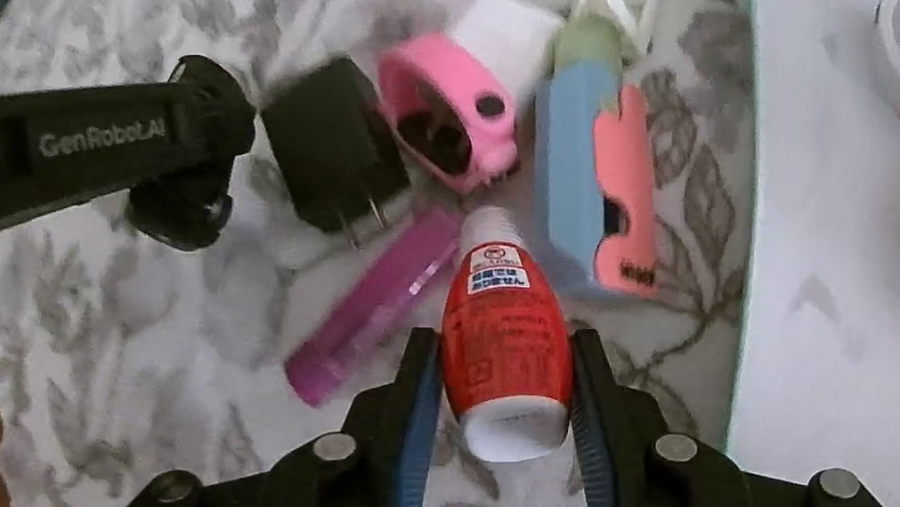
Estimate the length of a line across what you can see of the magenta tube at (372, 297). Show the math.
Real span: about 2.0 cm
Endpoints: (355, 282), (400, 322)
Span in the image = sqrt((400 - 355)^2 + (322 - 282)^2) = 60 px
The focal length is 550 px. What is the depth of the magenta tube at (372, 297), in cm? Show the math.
Distance from the camera = focal length * real span / span in the image = 550 * 2.0 / 60 = 18.3 cm
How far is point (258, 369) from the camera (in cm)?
18.8
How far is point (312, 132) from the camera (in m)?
0.187
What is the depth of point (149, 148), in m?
0.128
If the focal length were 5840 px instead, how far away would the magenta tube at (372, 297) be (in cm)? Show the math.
Distance from the camera = focal length * real span / span in the image = 5840 * 2.0 / 60 = 194.7 cm
